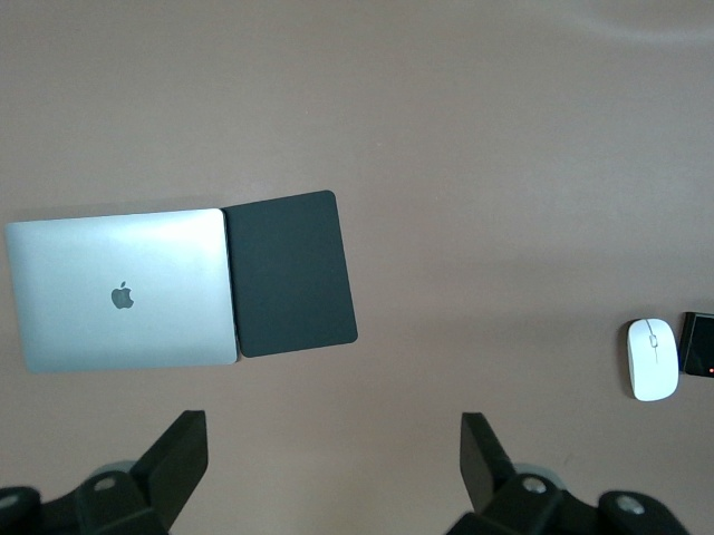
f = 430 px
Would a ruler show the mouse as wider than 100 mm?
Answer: No.
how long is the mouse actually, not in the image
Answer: 107 mm.
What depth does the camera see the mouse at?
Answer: 559 mm.
